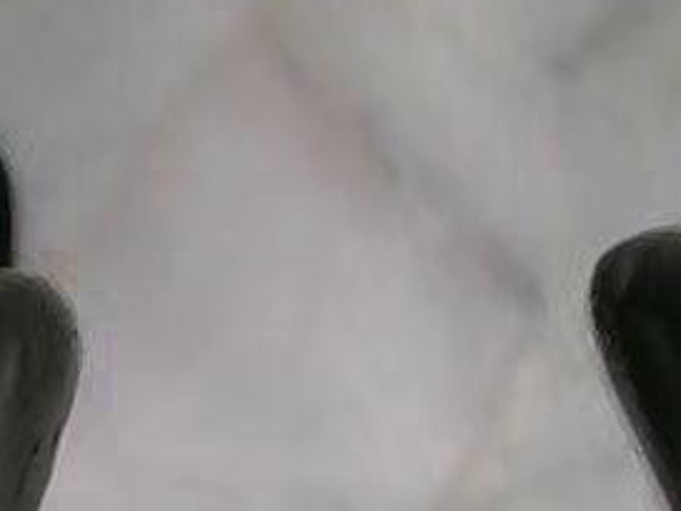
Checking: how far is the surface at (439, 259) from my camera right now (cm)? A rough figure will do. 65 centimetres
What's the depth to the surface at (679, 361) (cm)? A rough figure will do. 9 centimetres
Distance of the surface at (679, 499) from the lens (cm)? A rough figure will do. 10 centimetres
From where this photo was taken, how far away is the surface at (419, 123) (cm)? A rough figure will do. 63 centimetres
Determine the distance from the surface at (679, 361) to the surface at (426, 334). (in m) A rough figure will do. 0.57 metres
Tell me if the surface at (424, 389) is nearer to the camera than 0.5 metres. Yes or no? no
